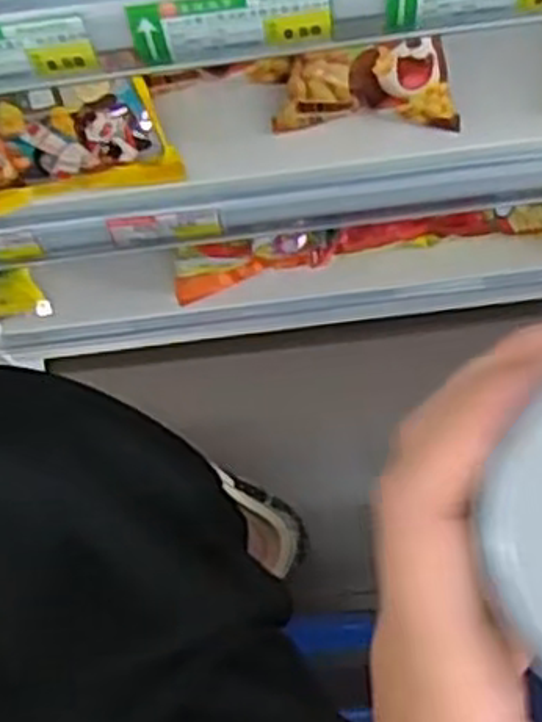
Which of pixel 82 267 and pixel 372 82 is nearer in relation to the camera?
pixel 372 82

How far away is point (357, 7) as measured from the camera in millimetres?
401

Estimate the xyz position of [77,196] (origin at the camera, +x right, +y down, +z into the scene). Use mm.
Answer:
(-117, -99, 611)

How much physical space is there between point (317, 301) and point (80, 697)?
53.7cm

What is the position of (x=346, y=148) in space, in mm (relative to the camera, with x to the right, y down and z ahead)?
(46, -128, 610)

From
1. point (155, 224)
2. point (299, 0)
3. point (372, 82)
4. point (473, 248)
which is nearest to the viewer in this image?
point (299, 0)

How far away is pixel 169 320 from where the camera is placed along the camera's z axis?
0.90 meters

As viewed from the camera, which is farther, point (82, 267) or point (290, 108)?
point (82, 267)

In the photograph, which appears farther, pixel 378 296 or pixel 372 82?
pixel 378 296

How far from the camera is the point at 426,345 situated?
1045 mm

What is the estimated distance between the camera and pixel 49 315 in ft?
2.93

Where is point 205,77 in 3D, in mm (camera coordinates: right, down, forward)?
(-38, -164, 591)

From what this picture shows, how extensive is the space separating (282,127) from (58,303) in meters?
0.37

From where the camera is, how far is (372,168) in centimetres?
61.8

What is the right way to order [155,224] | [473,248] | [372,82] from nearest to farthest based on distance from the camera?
[372,82], [155,224], [473,248]

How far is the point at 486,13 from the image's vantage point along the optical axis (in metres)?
0.41

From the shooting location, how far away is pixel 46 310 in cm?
89.2

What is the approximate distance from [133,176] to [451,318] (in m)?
0.50

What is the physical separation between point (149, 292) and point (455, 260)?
0.27 m

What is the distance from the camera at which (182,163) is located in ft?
1.99

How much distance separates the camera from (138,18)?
0.40 m

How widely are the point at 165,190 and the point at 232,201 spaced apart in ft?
0.14

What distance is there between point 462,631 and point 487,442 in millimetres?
36
